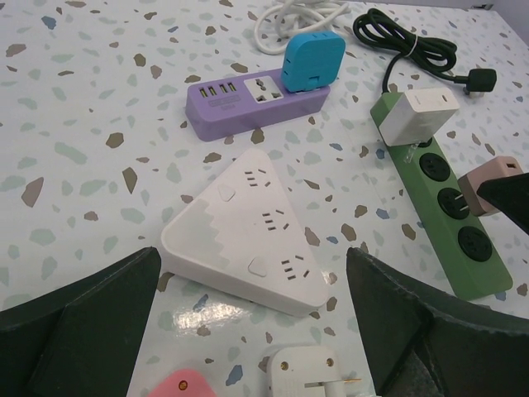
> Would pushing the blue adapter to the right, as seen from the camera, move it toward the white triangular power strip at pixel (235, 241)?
no
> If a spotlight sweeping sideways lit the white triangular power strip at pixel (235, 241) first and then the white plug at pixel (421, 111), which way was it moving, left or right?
right
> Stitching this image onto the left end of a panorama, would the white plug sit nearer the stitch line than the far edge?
yes
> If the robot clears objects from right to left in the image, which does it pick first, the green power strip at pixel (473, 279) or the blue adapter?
the green power strip
